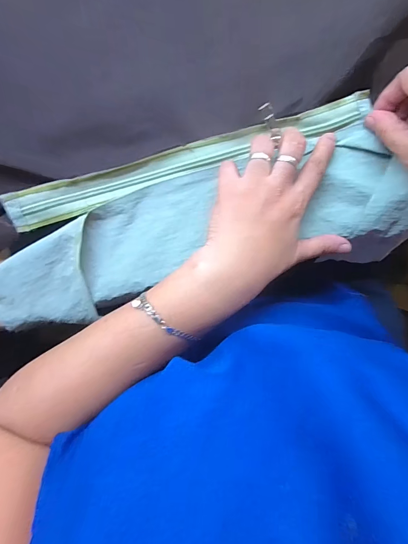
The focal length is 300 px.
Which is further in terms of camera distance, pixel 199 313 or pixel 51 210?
pixel 51 210

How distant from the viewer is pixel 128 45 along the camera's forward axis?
0.28m

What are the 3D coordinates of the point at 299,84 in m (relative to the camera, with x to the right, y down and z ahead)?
(0.085, -0.163, 0.261)

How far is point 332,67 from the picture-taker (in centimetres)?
25.0

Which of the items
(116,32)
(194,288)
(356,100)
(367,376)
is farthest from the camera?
(116,32)

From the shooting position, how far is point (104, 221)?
292 mm

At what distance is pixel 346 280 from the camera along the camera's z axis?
1.838ft

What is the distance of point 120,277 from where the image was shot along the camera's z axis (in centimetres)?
30.2

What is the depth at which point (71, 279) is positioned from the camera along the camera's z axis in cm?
30.2

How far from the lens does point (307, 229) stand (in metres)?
0.28

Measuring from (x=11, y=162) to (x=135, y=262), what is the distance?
131 mm

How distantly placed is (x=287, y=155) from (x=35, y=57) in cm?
23.7

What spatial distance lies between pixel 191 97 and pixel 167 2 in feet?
0.27

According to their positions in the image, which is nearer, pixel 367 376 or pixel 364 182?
pixel 367 376

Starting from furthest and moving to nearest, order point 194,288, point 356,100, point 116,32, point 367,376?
point 116,32 > point 356,100 > point 194,288 > point 367,376

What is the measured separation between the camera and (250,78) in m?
0.27

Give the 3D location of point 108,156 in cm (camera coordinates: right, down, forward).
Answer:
(-8.6, -10.6, 28.5)

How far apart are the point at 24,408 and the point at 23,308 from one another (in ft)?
0.39

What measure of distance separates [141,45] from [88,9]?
2.05 inches

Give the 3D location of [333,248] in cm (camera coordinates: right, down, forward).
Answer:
(11.9, -2.1, 26.4)

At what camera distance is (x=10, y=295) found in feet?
1.01

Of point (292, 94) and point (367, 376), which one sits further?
point (292, 94)

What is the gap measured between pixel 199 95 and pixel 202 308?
0.19 m
